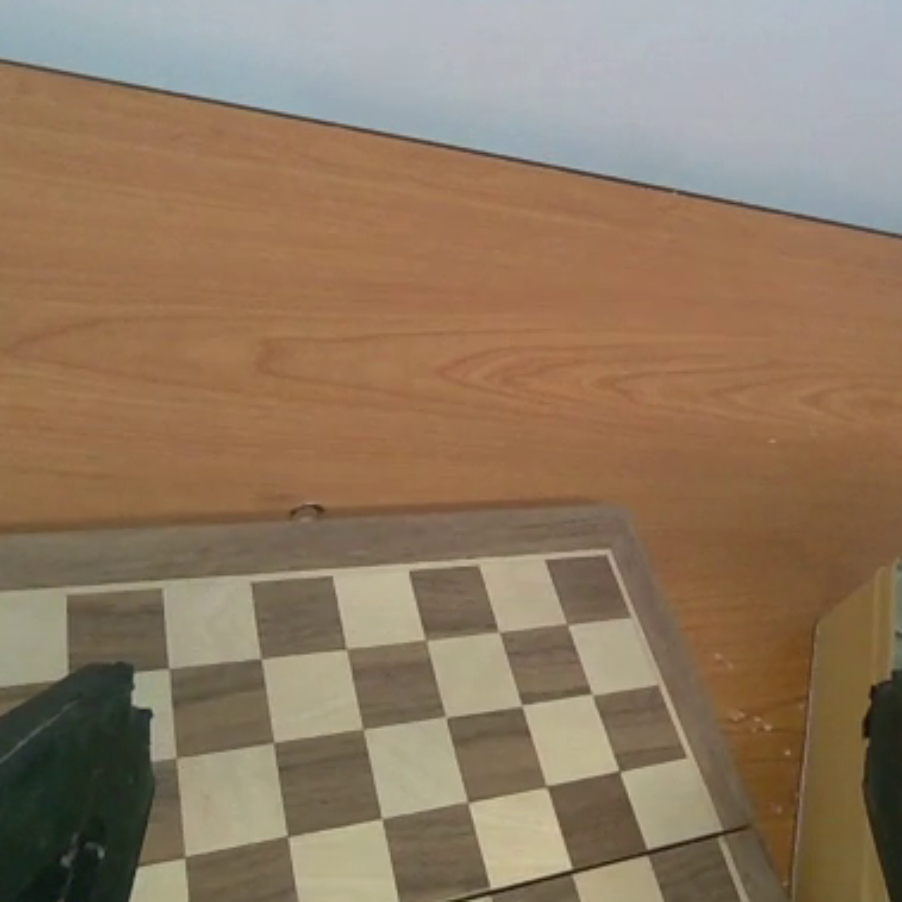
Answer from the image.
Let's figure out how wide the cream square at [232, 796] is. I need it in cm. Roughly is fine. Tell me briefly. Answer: The true width of the cream square at [232, 796] is 3 centimetres.
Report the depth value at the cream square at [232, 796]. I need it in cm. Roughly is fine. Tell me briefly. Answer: Relative to the camera, the cream square at [232, 796] sits at a depth of 29 centimetres.
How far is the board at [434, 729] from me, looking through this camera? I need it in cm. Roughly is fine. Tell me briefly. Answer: From the lens, the board at [434, 729] is about 33 centimetres away.
